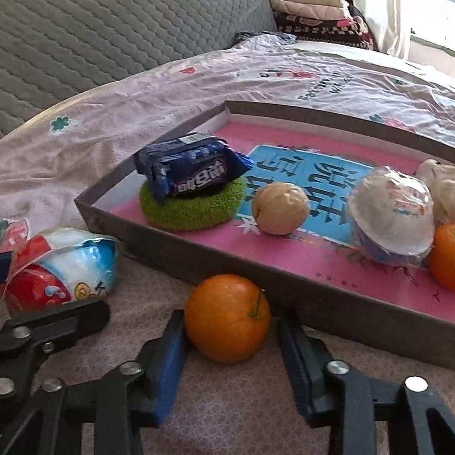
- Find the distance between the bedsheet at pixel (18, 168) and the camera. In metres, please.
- 0.278 m
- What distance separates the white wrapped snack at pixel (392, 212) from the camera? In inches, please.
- 4.2 in
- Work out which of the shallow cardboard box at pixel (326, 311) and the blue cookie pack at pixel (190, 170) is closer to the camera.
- the shallow cardboard box
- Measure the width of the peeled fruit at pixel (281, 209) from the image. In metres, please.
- 0.034 m
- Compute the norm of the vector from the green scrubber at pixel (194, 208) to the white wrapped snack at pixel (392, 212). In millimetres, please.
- 112 mm
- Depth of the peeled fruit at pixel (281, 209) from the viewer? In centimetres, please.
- 14.5 cm
